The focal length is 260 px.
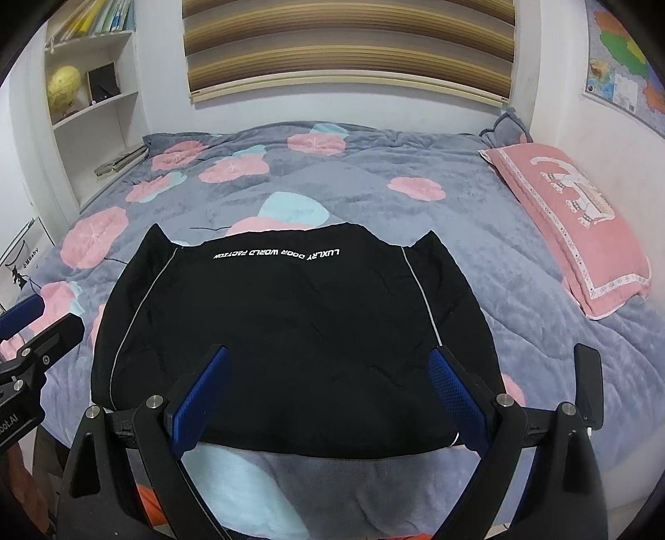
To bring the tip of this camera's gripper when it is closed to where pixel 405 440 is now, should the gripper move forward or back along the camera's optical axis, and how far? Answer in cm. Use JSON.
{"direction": "forward", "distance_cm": 6.6}

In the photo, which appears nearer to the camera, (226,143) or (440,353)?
(440,353)

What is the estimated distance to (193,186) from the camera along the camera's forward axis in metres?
0.658

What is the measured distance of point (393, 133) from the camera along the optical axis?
89.4 centimetres

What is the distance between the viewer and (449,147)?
0.835 m

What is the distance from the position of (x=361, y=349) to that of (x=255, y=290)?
16.4 centimetres

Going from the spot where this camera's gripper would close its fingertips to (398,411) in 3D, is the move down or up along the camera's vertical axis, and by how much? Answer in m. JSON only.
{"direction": "down", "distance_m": 0.096}

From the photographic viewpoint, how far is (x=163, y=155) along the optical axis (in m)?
0.931

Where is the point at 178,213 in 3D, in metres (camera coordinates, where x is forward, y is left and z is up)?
(0.566, 0.398, 0.157)

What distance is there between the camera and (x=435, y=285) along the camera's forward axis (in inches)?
13.19

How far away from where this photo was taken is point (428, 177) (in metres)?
0.706

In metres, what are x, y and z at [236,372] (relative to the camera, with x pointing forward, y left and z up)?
(0.251, 0.104, -0.109)

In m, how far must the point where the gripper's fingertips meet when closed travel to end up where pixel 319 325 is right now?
0.167

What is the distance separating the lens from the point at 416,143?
2.818 ft

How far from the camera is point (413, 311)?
300 millimetres

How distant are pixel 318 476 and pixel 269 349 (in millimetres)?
152

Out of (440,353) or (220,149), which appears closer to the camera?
(440,353)

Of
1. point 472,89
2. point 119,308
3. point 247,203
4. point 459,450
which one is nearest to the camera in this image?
point 459,450

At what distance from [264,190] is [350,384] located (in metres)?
0.571

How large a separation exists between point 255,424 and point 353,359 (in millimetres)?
123

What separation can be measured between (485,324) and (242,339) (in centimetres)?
29.4

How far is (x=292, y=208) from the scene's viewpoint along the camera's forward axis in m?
0.590

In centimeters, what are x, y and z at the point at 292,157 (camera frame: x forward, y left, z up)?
(80.3, 13.3, 39.9)

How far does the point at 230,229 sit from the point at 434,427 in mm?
528

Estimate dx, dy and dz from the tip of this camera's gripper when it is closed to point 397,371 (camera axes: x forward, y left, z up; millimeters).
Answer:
(113, -67, -64)

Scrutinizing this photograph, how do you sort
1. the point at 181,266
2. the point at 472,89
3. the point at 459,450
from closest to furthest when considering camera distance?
the point at 459,450 → the point at 181,266 → the point at 472,89

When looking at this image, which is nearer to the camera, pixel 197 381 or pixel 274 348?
pixel 197 381
